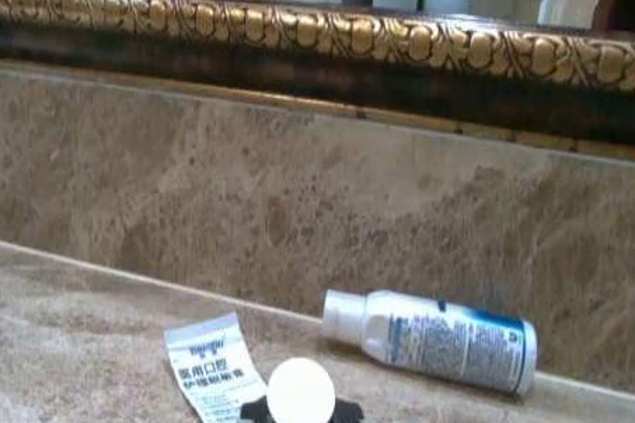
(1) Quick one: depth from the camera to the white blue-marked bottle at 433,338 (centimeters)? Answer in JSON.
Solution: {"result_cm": 30.6}
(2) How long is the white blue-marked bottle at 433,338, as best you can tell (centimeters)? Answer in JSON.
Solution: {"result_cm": 14.1}
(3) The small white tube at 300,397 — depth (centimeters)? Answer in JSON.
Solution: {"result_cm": 19.5}
